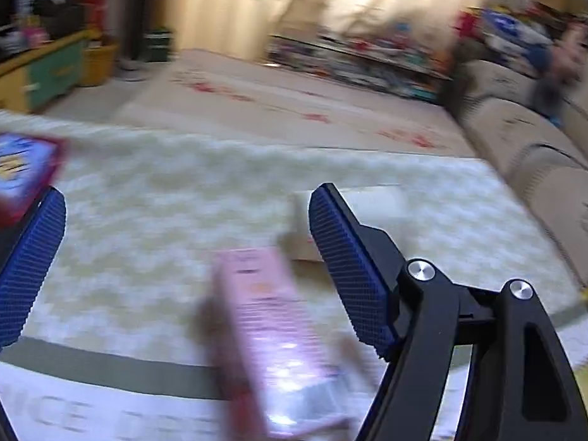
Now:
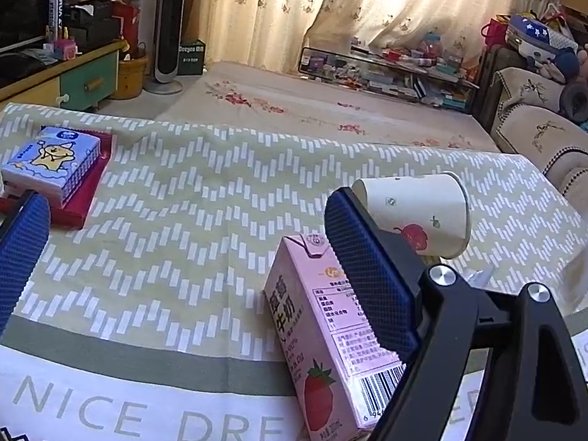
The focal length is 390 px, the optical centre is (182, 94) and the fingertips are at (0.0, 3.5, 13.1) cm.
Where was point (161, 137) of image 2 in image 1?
[113, 143]
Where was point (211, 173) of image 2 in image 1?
[160, 180]
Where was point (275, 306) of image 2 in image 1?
[213, 315]
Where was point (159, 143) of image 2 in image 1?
[111, 149]
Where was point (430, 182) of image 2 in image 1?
[373, 195]
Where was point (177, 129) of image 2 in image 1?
[128, 135]
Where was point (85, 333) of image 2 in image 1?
[36, 336]
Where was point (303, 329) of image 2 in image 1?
[232, 340]
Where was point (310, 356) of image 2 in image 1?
[238, 365]
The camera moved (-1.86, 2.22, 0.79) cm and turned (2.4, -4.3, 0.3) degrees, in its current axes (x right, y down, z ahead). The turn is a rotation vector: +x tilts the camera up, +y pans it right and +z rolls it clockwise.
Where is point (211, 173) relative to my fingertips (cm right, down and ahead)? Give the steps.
Same point in image 1: (160, 180)
Lens distortion: small
Corrected for the turn = (160, 180) rotated by (-2.4, 4.3, -0.3) degrees = (190, 197)
Disparity in y = 197 − 173 = 24 px
Pixels from centre = 197 − 94 = 103 px
Depth = (focal length × move down − pixels from centre × move ahead) ÷ disparity = (390 × 2.22 − 103 × 0.79) ÷ 24 = (865.8 − 81.37) ÷ 24 = 784.43 ÷ 24 = 32.7 cm
Right of the camera = (x − centre x) × depth ÷ focal length = (211 − 182) × 32.7 ÷ 390 = 2.4 cm
Down from the camera = (y − centre y) × depth ÷ focal length = (173 − 94) × 32.7 ÷ 390 = 6.6 cm
From the fingertips = (right, down, depth) − fingertips = (2.4, 6.6, 32.7) − (0.0, 3.5, 13.1) = (2.4, 3.1, 19.6) cm
Between the fingers? no
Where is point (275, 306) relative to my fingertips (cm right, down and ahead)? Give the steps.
Same point in image 1: (213, 315)
Lens distortion: large, but it has little effect on this depth
Corrected for the turn = (213, 315) rotated by (-2.4, 4.3, -0.3) degrees = (245, 339)
Disparity in y = 339 − 306 = 33 px
Pixels from centre = 339 − 94 = 245 px
Depth = (focal length × move down − pixels from centre × move ahead) ÷ disparity = (390 × 2.22 − 245 × 0.79) ÷ 33 = (865.8 − 193.55) ÷ 33 = 672.25 ÷ 33 = 20.4 cm
Right of the camera ≈ 5.6 cm
Down from the camera ≈ 12.7 cm
From the fingertips = (right, down, depth) − fingertips = (5.6, 12.7, 20.4) − (0.0, 3.5, 13.1) = (5.6, 9.2, 7.3) cm
Between the fingers? no
